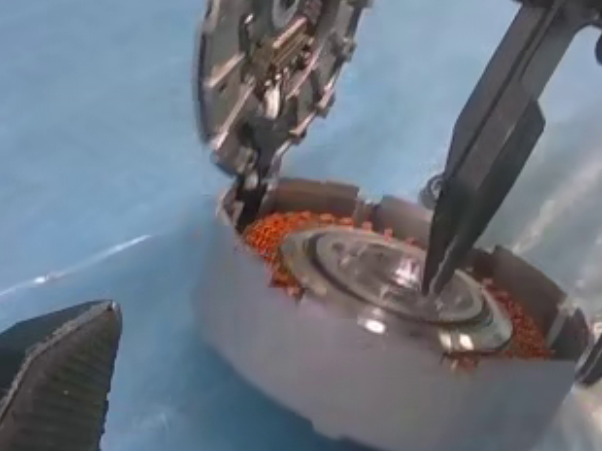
[request] Give a pixel on the housing, and its distance along the optical axis in metres.
[reply] 352,374, 0.15m
